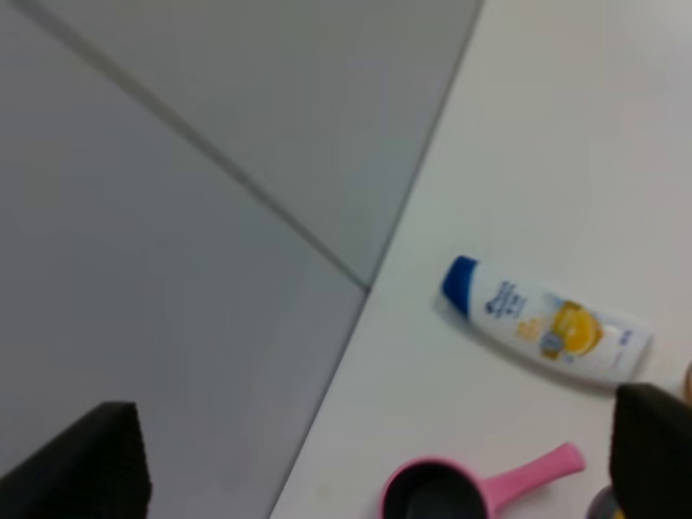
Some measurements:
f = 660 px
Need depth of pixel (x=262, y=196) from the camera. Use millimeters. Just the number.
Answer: 474
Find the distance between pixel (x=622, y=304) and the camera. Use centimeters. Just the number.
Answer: 50.9
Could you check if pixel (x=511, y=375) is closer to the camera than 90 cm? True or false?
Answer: true
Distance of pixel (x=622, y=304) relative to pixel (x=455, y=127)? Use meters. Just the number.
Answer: 0.231
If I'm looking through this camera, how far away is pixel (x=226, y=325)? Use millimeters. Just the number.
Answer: 474
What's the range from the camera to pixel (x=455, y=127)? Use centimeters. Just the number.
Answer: 63.5
